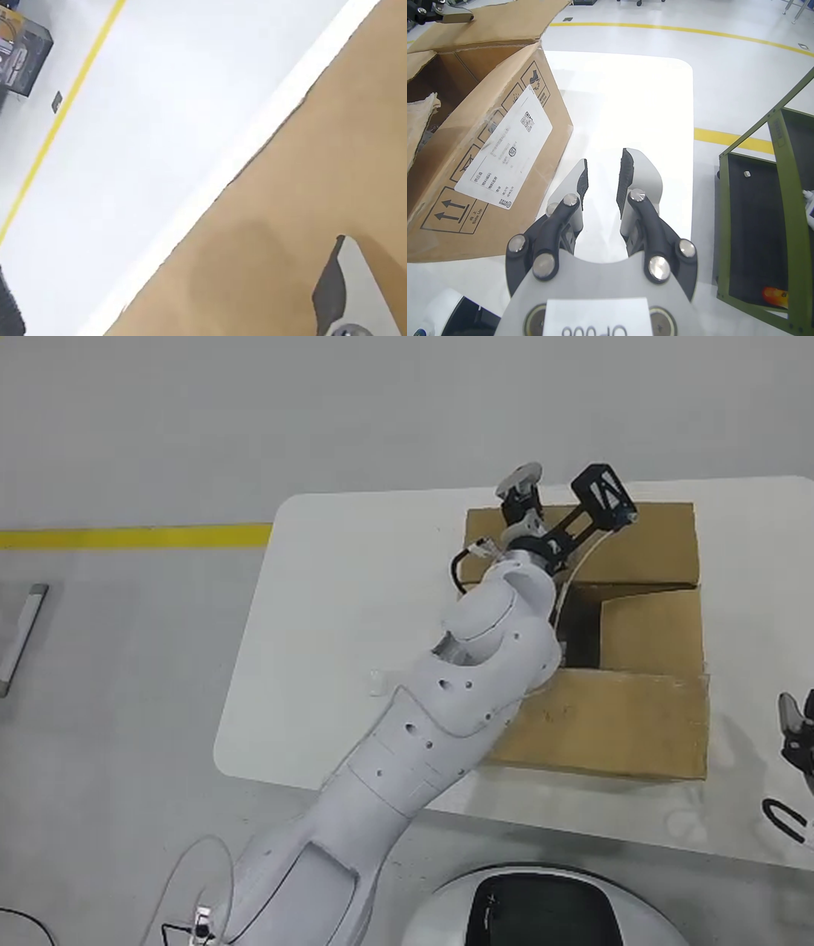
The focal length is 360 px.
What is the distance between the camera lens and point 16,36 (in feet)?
8.116

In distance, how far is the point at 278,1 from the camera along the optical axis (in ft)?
4.137

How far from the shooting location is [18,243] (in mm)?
2218

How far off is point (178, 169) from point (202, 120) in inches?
7.81

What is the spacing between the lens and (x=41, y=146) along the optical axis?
7.538 feet

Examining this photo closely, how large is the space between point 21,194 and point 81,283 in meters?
1.064

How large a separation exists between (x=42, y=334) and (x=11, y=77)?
1.851 metres

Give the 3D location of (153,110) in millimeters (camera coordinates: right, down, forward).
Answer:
(-215, -245, 1569)

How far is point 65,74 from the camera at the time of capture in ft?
7.537

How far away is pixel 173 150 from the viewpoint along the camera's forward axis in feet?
4.650

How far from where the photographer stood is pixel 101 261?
1551 mm

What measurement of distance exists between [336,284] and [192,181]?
1.201 m

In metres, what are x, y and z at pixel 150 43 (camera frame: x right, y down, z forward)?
(-0.245, -0.568, 1.711)

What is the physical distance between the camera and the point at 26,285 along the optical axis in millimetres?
2008

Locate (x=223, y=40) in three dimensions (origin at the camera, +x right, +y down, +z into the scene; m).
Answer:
(0.067, -0.458, 1.389)

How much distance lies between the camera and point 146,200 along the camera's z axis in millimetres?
1445
